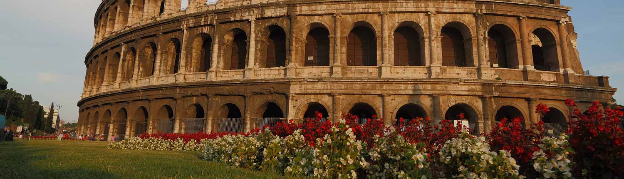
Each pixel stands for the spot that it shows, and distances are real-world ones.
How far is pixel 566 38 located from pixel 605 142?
57.9 ft

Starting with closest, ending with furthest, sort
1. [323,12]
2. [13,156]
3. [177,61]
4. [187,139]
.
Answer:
[13,156] < [187,139] < [323,12] < [177,61]

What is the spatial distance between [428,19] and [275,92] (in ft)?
30.8

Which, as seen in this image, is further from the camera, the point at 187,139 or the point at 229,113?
the point at 229,113

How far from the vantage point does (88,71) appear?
29547 millimetres

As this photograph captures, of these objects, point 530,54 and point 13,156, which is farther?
point 530,54

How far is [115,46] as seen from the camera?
24734mm

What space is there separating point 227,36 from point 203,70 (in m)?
3.27

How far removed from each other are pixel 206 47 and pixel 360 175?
1828 cm

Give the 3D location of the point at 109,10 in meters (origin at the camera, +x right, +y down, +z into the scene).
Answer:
(-18.24, -7.13, 27.83)

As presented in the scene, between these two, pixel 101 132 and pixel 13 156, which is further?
pixel 101 132

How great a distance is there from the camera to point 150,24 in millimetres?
21766

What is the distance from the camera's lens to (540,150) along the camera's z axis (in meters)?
4.14

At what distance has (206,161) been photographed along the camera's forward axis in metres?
7.91

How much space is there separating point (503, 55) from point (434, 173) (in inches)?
597

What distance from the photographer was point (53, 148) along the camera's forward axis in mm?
11383

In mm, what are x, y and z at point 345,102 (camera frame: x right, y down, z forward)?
(1809, 699, 16516)

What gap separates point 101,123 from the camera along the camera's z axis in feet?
77.7

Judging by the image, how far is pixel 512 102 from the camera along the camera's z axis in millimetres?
16375

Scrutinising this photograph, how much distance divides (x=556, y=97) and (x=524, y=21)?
4443 millimetres

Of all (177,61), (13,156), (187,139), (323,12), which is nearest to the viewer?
(13,156)

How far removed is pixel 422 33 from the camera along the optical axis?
17156mm

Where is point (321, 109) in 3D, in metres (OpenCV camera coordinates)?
(0.56, 1.21, 18.56)
